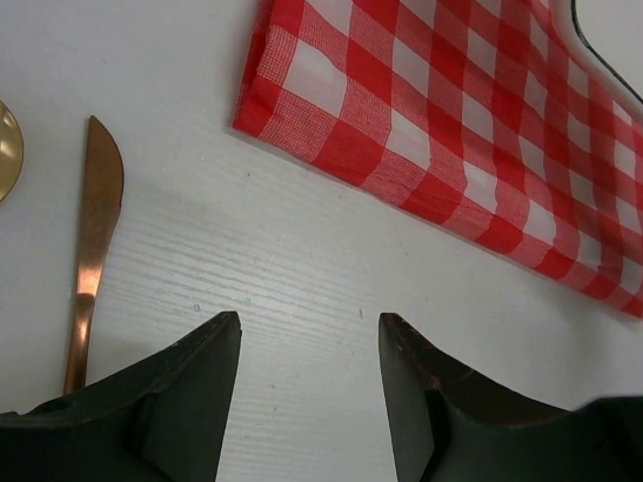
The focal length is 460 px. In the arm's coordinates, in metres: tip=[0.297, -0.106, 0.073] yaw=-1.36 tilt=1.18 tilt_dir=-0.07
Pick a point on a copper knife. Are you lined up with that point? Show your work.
Copper knife: at (93, 243)
Spot straight below the gripper: (233, 335)
Offset right in the picture ≈ -0.061 m
Offset up in the picture ≈ 0.034 m
Picture right, in the arm's axes = (cos(yaw), sin(yaw)) = (cos(-1.36), sin(-1.36)) = (0.209, -0.978)
Picture up, in the arm's axes = (-sin(yaw), cos(yaw)) = (0.978, 0.209)
Move = offset right × picture right + offset up × picture up = -0.061 × (0.209, -0.978) + 0.034 × (0.978, 0.209) = (0.021, 0.067) m
New position = tip + move = (0.297, -0.106) + (0.021, 0.067) = (0.318, -0.039) m
Distance to move = √(0.021² + 0.067²) = 0.070 m
Lined up (within 0.02 m)? 0.070 ≥ 0.02, so no
